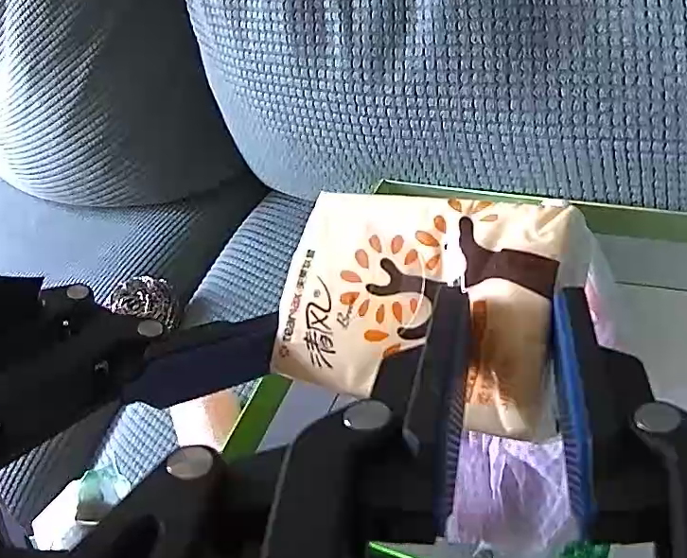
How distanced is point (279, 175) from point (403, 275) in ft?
1.019

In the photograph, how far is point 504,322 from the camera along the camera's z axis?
11.7 cm

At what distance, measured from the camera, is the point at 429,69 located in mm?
279

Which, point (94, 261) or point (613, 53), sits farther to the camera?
point (94, 261)

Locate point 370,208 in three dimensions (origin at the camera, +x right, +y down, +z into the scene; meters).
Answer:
(0.007, -0.018, 0.147)

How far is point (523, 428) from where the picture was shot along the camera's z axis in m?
0.120

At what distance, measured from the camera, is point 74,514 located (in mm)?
297

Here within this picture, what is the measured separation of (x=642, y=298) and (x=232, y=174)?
1.196 ft

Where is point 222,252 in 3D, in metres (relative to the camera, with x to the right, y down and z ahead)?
(-0.103, -0.019, 0.488)

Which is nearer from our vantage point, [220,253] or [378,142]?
[378,142]

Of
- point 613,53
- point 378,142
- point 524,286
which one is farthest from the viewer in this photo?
point 378,142

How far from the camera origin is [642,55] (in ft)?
0.740

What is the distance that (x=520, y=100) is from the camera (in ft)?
0.863

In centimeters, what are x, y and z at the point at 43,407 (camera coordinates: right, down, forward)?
(-7.4, 3.4, 12.6)

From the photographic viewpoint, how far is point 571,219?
11.8 cm

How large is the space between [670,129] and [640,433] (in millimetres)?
213

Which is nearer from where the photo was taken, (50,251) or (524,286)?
(524,286)

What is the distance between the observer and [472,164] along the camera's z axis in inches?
12.05

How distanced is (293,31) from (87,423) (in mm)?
328

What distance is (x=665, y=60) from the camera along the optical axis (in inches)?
8.66

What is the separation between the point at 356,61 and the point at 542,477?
8.86 inches

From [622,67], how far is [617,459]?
223mm

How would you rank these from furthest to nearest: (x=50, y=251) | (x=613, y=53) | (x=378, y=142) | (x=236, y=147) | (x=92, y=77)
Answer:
(x=50, y=251) > (x=236, y=147) > (x=92, y=77) > (x=378, y=142) > (x=613, y=53)
